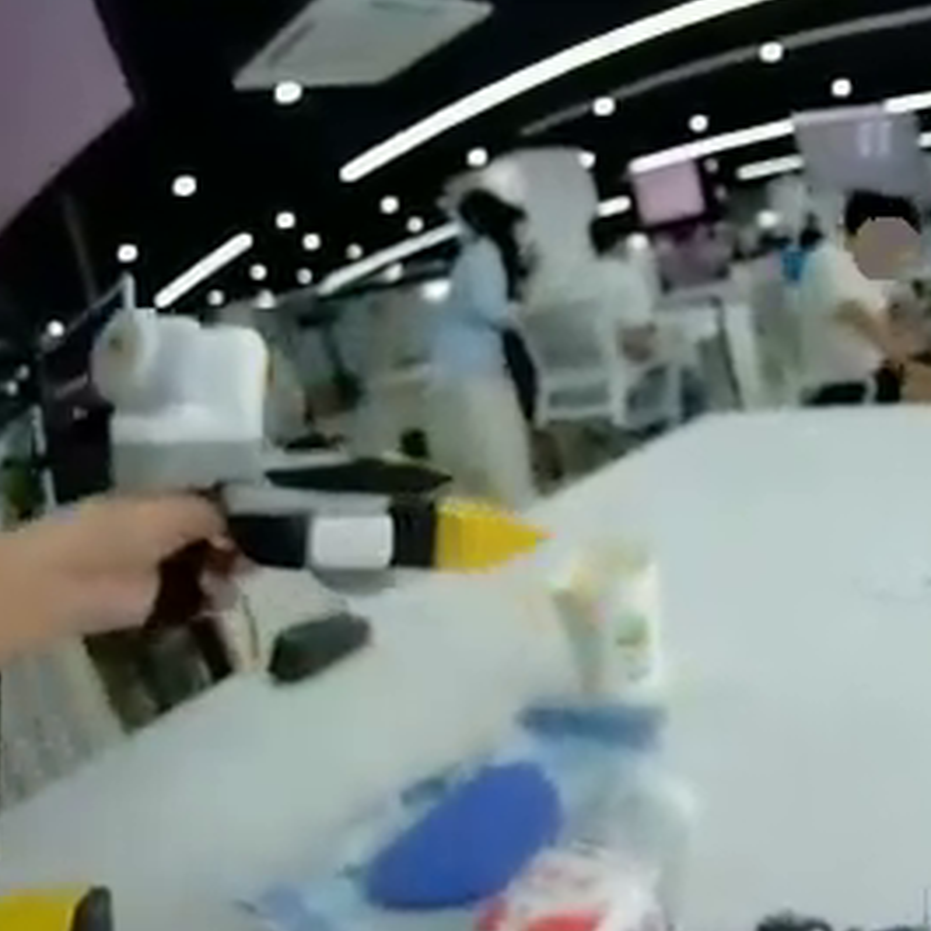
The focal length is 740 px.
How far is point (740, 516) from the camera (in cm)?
70.6
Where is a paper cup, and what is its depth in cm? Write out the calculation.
Location: (614, 589)
Edge pixels: (566, 626), (660, 621)
Span in pixels = √((660 - 566)² + (626 - 621)²) = 94 px
Physical span ≈ 5.6 cm
Distance = focal length · physical span / span in pixels = 740 · 5.6 / 94 = 44.1 cm
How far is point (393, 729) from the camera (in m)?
0.479
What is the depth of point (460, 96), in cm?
404.2
